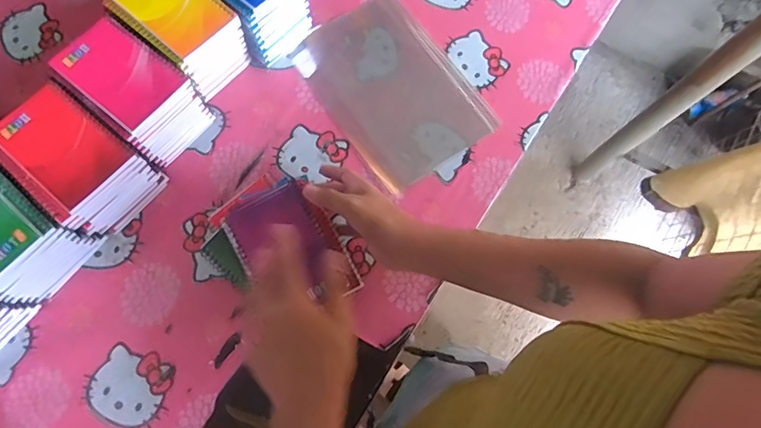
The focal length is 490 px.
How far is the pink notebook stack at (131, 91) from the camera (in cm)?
56.2
